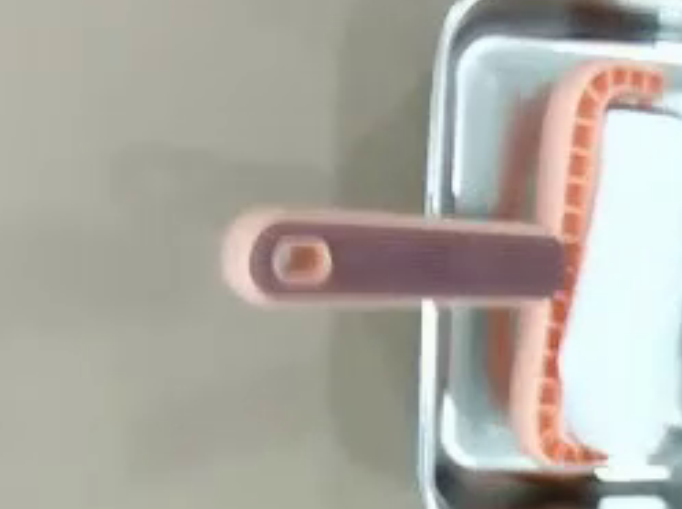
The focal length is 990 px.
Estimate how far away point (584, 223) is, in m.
0.307
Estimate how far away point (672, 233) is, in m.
0.314
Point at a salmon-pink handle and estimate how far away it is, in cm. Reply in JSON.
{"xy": [288, 255], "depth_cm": 24.3}
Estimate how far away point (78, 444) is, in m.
0.351
